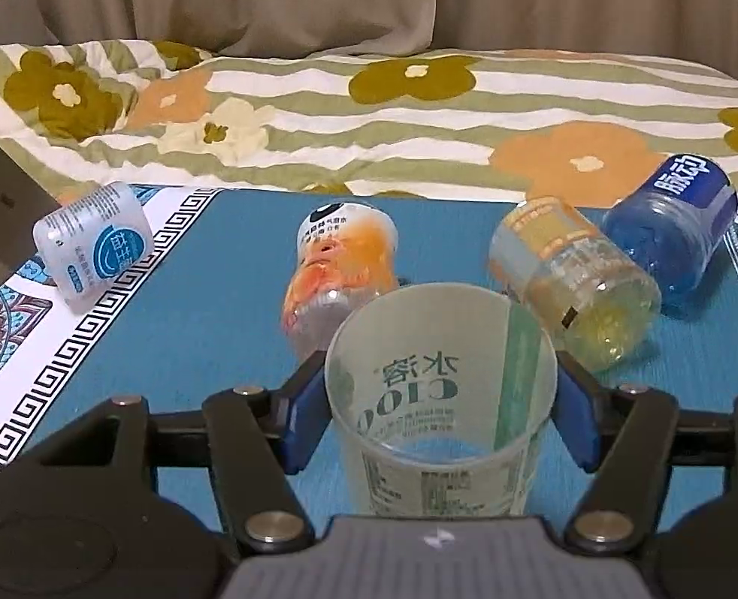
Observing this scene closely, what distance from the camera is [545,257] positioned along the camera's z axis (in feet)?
0.819

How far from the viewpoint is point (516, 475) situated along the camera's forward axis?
121 mm

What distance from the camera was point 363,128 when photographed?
36.52 inches

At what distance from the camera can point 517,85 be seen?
964 millimetres

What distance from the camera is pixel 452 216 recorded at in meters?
0.385

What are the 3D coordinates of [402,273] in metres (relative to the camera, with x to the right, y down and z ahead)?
(0.020, -0.016, 0.341)

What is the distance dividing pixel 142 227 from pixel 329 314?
17.9 cm

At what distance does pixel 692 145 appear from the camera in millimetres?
764

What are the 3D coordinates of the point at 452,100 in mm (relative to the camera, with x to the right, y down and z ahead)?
(147, -355, 952)

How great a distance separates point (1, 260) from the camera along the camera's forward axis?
0.641 meters

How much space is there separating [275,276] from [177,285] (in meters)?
0.068

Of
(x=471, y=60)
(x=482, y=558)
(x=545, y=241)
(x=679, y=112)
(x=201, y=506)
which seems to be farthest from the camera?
(x=471, y=60)

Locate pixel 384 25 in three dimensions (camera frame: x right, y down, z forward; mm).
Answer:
(26, -666, 1257)

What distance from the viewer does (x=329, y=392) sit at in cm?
12.3

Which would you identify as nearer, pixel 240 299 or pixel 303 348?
pixel 303 348

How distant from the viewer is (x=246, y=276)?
35.6 centimetres

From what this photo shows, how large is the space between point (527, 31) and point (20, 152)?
3.995 feet

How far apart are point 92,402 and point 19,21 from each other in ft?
5.138

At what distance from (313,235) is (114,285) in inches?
6.65

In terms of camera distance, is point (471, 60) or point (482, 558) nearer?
point (482, 558)

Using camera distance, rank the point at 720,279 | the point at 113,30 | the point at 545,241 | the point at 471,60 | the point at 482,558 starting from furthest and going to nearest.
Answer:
the point at 113,30
the point at 471,60
the point at 720,279
the point at 545,241
the point at 482,558

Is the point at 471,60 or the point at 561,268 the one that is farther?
the point at 471,60

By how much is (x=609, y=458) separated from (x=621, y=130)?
2.899 feet
